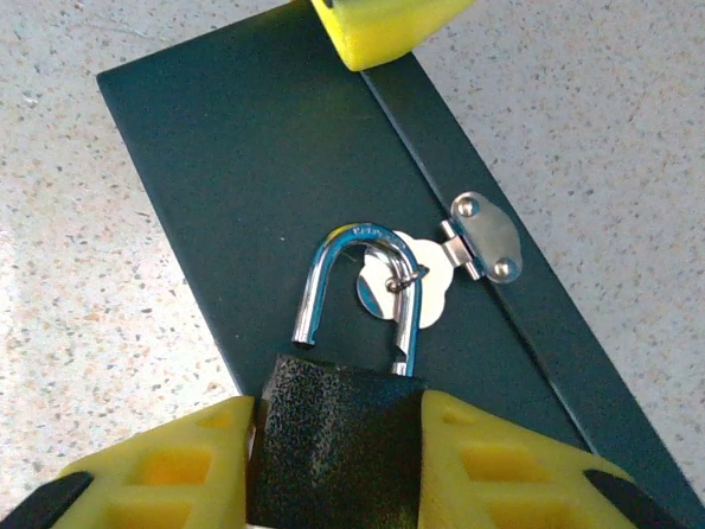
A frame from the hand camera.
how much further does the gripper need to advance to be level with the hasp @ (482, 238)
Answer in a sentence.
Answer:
Counting only the direction the gripper points, the hasp @ (482, 238) is ahead of the jaw tips by 2.9 centimetres.
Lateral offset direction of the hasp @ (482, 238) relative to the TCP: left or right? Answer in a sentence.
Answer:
The hasp @ (482, 238) lies to the gripper's right.
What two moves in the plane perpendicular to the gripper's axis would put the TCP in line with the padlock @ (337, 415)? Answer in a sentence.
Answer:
The horizontal and vertical correction to target the padlock @ (337, 415) is 0.0 centimetres to the right and 0.9 centimetres up.
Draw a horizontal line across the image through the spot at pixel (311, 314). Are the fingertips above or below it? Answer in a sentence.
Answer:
In the image, the fingertips are below the spot at pixel (311, 314).
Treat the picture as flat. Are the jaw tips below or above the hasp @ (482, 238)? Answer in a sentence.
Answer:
In the picture, the jaw tips are below the hasp @ (482, 238).
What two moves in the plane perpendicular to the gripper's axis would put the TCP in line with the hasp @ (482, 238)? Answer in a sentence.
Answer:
To line the gripper up with the hasp @ (482, 238) in its own frame, it should move 3.4 centimetres to the right and 2.7 centimetres up.
